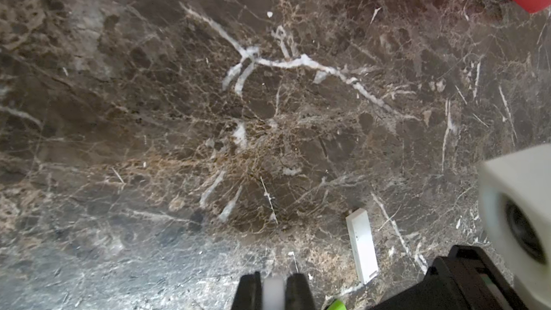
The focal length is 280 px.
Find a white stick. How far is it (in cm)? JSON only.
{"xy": [362, 246], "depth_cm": 22.9}
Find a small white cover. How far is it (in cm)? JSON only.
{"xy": [273, 308], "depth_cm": 8.0}
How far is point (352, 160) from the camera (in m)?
0.23
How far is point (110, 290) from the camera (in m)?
0.15
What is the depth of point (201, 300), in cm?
17.2
